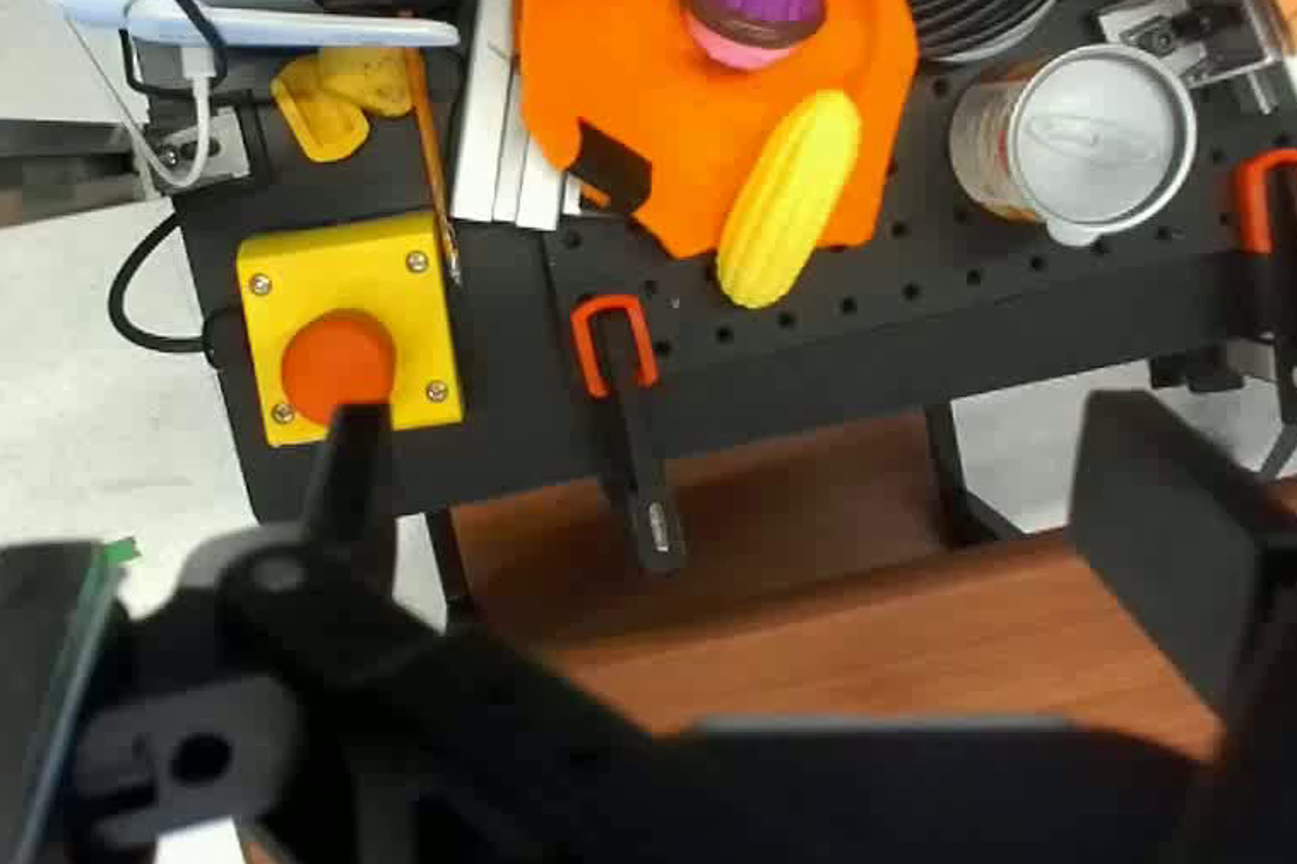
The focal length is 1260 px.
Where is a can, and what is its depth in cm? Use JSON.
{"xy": [1097, 142], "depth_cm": 46.2}
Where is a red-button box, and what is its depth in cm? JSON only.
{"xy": [428, 325], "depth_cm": 46.7}
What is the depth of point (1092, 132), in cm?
46.2
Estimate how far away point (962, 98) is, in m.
0.503
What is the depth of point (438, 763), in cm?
8.6
